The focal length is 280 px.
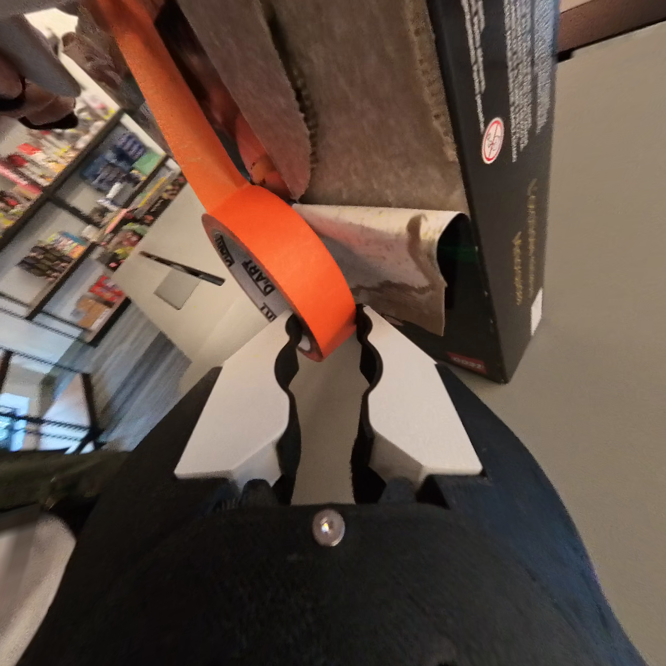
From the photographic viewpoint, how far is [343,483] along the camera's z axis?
0.229m

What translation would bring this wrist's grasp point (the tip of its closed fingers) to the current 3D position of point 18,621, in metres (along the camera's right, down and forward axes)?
(-0.181, 0.181, 0.009)

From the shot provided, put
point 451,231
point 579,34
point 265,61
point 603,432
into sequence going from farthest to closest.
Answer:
point 579,34, point 603,432, point 451,231, point 265,61

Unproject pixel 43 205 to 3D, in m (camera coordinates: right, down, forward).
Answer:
(-3.179, -1.398, 3.072)

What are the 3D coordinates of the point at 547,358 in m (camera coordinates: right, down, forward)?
(0.149, 0.018, 0.195)

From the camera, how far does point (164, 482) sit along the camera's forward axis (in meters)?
0.061

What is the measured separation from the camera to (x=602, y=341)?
0.183 metres

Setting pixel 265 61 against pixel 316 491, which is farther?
pixel 316 491

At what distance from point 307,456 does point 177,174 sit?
1.819m

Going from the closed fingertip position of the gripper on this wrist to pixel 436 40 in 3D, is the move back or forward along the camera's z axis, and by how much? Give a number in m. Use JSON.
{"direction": "back", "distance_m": 0.094}

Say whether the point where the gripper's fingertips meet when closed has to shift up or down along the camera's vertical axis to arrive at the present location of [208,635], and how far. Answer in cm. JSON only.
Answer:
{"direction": "down", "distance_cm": 5.5}

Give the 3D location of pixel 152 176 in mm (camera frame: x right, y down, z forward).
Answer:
(-2133, -1850, 3301)

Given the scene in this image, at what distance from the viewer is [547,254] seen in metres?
0.229

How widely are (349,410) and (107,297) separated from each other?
13.979 ft

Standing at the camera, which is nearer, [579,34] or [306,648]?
[306,648]

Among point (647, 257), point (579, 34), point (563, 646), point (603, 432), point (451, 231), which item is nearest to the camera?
point (563, 646)

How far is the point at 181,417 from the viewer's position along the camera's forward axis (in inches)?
2.99

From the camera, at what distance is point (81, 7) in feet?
0.344

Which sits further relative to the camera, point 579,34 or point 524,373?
point 579,34

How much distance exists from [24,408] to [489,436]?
4399 mm

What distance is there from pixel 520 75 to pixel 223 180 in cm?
11.3

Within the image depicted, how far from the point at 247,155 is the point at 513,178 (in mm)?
103

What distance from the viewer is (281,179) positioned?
0.116 metres

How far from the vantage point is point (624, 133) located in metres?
0.243

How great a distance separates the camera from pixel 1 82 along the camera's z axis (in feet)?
0.371

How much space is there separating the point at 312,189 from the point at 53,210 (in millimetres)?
4567

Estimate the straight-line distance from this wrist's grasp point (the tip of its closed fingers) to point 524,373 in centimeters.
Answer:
15.1
